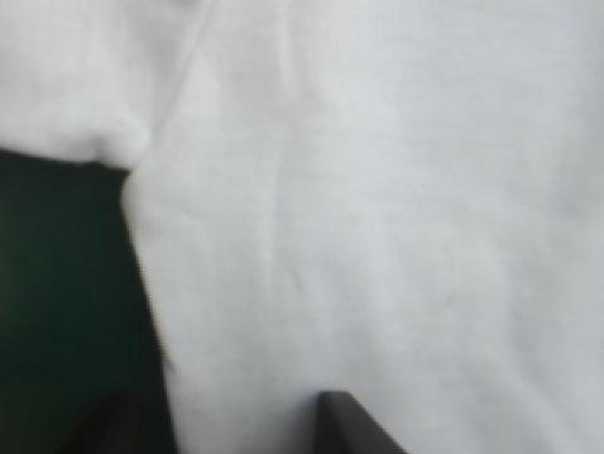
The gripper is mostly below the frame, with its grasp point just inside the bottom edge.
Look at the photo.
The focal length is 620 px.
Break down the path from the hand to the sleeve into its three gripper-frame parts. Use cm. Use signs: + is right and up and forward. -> [-3.0, 6.5, 0.8]
